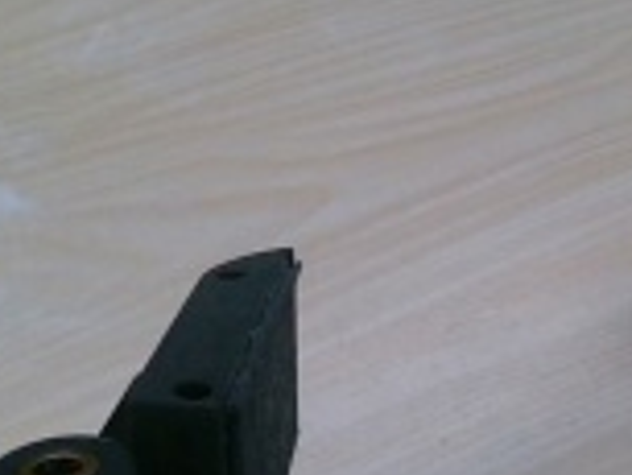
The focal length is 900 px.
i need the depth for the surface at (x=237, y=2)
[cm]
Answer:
~33.6 cm
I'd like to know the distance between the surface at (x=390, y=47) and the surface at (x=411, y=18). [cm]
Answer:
~2.0 cm
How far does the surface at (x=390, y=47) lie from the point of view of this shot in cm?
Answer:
~32.2 cm
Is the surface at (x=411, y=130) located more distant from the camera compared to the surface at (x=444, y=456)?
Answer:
Yes
